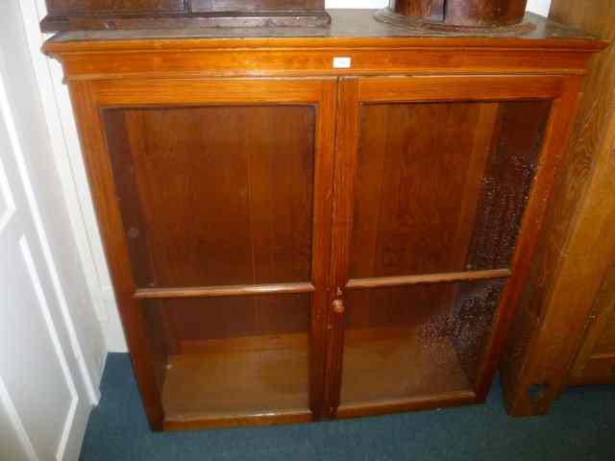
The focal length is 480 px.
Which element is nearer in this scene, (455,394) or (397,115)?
(397,115)

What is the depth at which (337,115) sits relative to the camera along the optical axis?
1041mm

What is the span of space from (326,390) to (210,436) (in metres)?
0.41

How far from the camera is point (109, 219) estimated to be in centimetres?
114

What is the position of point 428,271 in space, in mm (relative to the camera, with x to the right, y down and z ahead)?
(405, 137, 1627)

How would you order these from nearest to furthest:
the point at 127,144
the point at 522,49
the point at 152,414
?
the point at 522,49
the point at 127,144
the point at 152,414

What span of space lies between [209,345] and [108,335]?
1.31 feet

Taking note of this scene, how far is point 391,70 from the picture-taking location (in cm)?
101

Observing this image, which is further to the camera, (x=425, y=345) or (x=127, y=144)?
(x=425, y=345)

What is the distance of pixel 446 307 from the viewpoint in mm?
1652

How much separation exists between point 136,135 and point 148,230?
0.29 m

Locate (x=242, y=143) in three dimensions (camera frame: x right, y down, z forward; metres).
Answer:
(-0.18, -0.24, 1.32)

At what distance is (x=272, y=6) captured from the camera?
1.03 metres

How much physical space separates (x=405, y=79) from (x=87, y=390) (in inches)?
54.5

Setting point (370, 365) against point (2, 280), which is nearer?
point (2, 280)

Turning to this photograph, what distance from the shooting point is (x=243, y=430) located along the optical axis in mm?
1585

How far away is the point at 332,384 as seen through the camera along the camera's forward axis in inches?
58.7

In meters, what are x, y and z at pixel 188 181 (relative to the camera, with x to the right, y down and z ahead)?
(-0.34, -0.14, 1.37)

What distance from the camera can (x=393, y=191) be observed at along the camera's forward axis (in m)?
1.46

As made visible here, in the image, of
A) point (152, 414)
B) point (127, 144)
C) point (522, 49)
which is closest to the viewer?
point (522, 49)

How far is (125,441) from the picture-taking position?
1545 mm

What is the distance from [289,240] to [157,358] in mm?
553

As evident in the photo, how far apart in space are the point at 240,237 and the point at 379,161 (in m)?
0.49
